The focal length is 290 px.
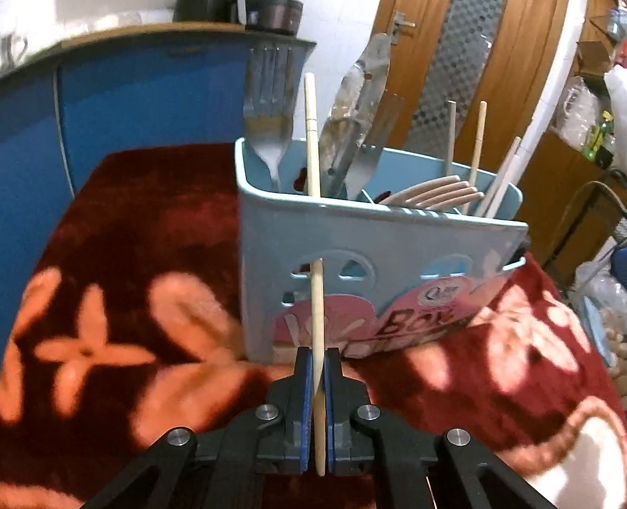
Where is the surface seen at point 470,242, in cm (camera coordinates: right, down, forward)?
(7.2, -0.7, 11.9)

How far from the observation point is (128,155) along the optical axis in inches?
13.00

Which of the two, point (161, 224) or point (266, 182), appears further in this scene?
point (161, 224)

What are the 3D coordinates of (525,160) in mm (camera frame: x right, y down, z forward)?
(1030, -495, 1075)

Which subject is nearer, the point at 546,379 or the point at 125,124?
the point at 546,379

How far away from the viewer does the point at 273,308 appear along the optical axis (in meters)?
0.128

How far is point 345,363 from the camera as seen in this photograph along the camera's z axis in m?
0.167

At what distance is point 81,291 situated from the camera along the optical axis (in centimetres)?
16.5

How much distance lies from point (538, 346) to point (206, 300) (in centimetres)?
29.2

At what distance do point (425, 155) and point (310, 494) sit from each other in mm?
1528

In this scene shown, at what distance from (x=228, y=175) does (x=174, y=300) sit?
17.9cm

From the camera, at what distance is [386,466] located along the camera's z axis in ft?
0.175

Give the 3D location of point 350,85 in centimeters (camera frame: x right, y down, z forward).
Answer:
(1.8, -8.6, 12.7)

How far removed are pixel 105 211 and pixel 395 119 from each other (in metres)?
0.271

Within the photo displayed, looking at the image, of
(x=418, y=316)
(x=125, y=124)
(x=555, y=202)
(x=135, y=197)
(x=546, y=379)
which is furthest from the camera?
(x=555, y=202)

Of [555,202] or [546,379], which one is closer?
[546,379]

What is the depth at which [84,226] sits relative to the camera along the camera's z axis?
213 millimetres

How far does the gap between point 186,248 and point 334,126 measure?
0.150 metres

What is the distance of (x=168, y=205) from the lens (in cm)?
25.4

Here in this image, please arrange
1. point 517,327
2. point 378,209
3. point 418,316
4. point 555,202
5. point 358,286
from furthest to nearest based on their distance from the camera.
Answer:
point 555,202
point 517,327
point 418,316
point 358,286
point 378,209

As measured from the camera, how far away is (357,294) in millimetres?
125

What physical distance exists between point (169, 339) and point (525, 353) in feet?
0.943

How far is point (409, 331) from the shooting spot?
16.3 cm
